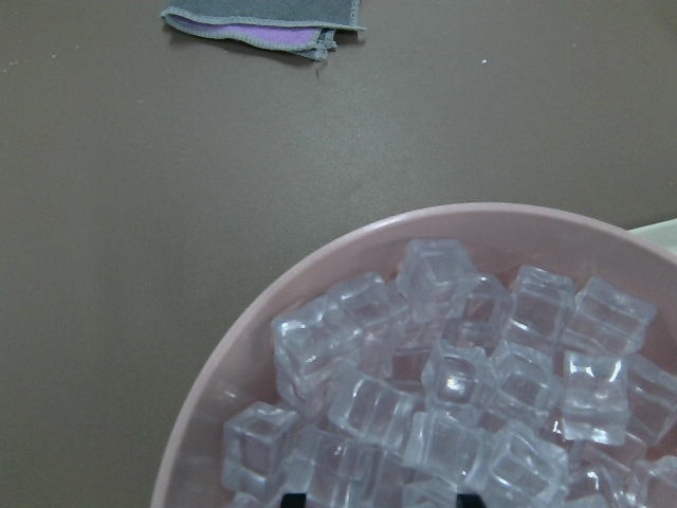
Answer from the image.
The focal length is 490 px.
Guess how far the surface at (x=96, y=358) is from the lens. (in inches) Its depth is about 9.9 inches.
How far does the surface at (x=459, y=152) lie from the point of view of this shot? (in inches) Estimated at 11.6 inches.
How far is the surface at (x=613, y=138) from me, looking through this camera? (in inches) Somewhere near 11.6 inches.
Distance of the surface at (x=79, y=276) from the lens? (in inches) Somewhere near 10.6 inches.
